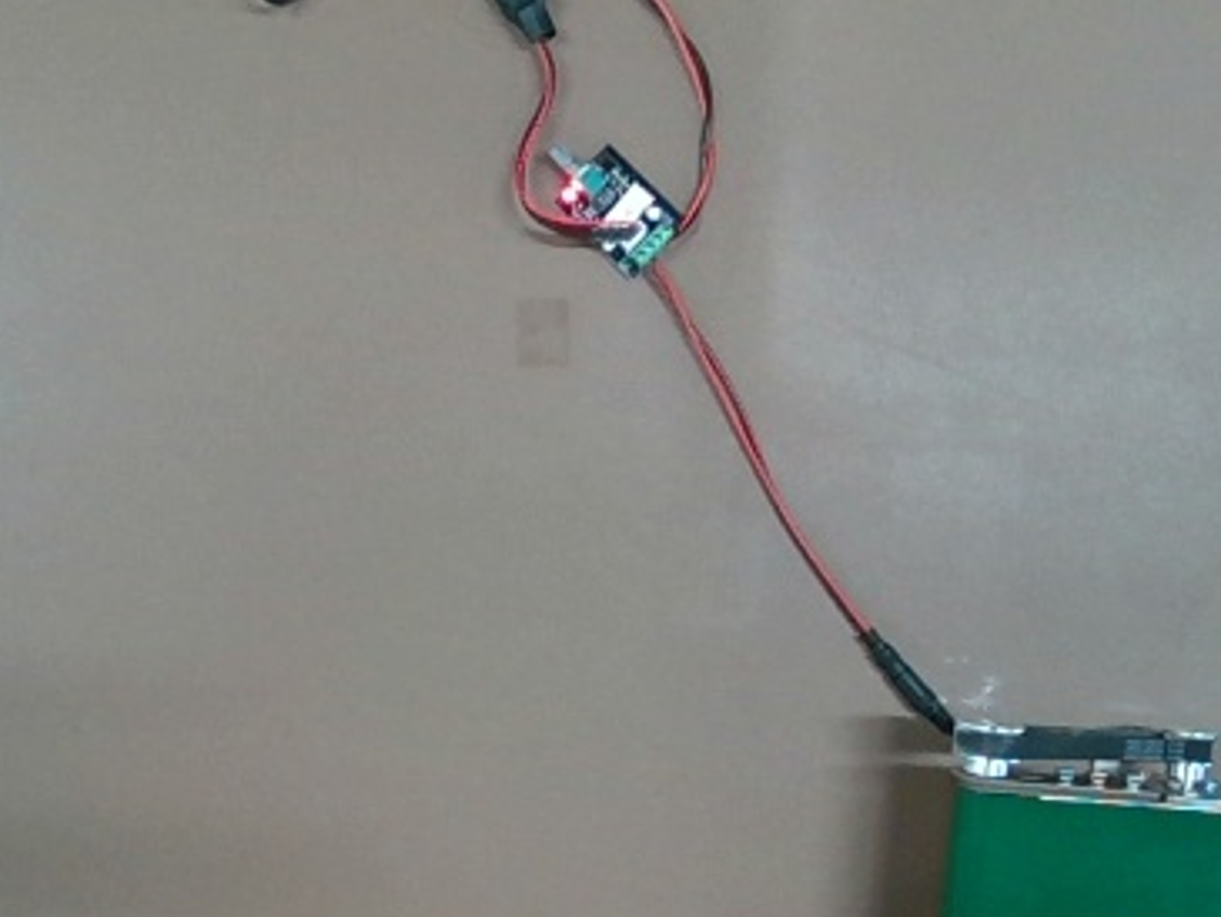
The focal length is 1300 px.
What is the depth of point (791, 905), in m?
0.600
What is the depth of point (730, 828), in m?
0.597
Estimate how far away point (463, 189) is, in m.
0.574
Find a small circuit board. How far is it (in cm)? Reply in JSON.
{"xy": [600, 192], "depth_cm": 56.8}
